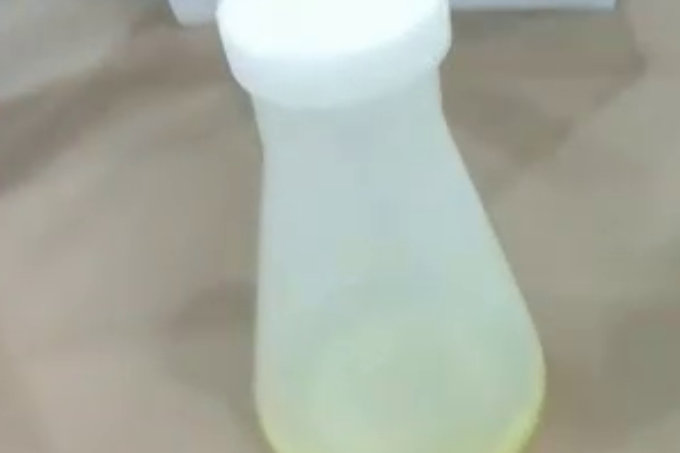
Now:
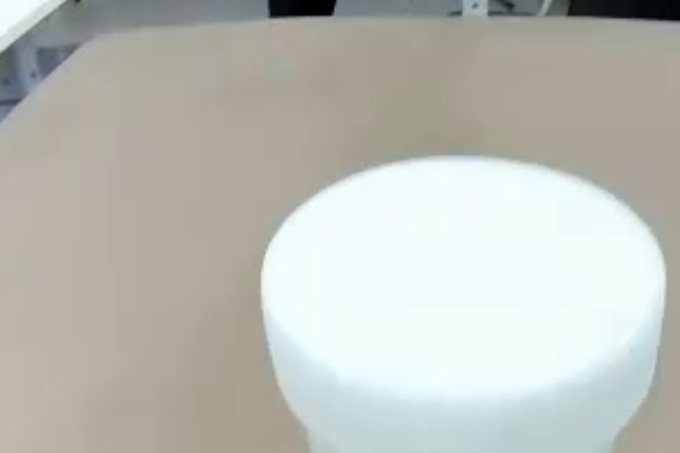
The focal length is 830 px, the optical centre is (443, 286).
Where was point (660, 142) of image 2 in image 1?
out of view
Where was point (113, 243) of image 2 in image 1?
[130, 40]
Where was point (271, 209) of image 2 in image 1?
hidden
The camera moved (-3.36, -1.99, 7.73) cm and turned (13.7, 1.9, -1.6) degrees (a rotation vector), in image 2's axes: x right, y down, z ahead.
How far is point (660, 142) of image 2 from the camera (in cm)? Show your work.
Same point in image 1: out of view, so can't triangulate
Depth by eye ≈ 49.7 cm
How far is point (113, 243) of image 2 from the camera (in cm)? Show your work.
Same point in image 1: (130, 40)
Lens distortion: too large to triangulate
Depth by eye ≈ 41.7 cm
